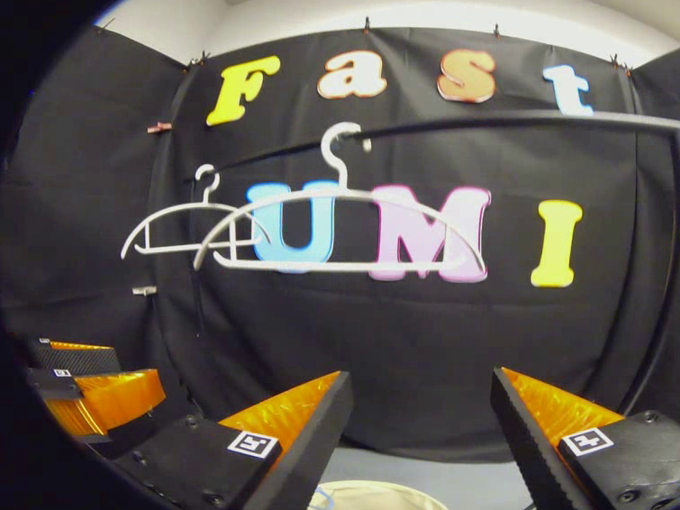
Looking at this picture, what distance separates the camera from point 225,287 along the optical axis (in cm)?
93.8

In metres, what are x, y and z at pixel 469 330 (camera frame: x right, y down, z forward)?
(0.378, 0.264, 0.775)

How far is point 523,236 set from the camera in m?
0.70

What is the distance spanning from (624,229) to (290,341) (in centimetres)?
122.1

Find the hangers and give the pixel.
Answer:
[345, 239]

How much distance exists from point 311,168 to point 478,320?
0.73 meters

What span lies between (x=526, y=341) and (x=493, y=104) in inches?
34.22

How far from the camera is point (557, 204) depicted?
662 millimetres

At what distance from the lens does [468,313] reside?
30.31 inches

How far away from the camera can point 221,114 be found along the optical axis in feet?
2.94

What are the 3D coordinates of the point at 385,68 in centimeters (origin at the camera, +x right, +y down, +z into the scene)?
(10.3, -69.2, 76.0)

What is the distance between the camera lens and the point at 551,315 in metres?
0.70

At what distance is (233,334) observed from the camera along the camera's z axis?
0.97m

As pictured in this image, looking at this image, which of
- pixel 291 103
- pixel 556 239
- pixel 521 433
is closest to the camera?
pixel 521 433

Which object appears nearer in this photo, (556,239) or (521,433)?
(521,433)

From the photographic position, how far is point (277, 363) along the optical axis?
953 mm

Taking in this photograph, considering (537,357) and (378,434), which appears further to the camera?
(378,434)

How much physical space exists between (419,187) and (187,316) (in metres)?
0.96
